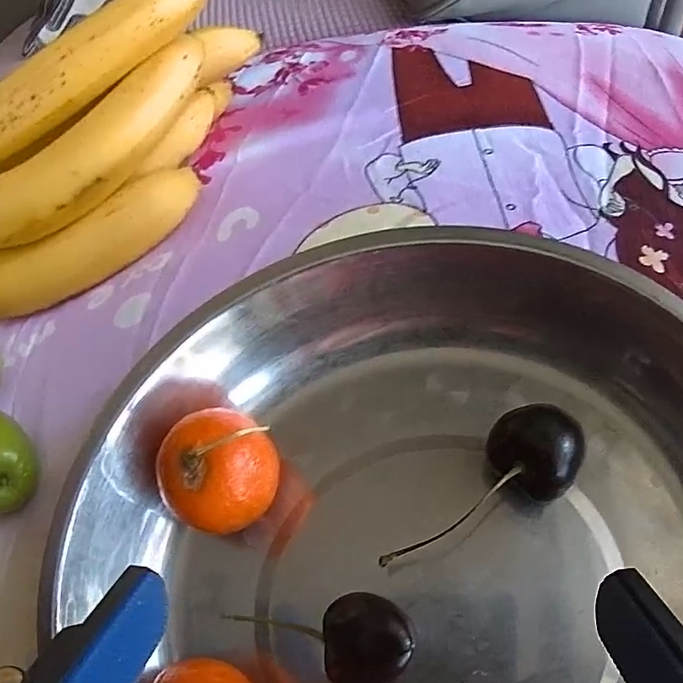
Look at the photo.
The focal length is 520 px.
- Which thirds line could the dark cherry at pixel (538, 442) reach without crossing the centre of the frame: right or left? Return JSON.
- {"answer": "right"}
- Is it wrong to say the dark cherry at pixel (538, 442) isn't to the left of the tangerine at pixel (215, 461)? Return JSON.
- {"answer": "no"}
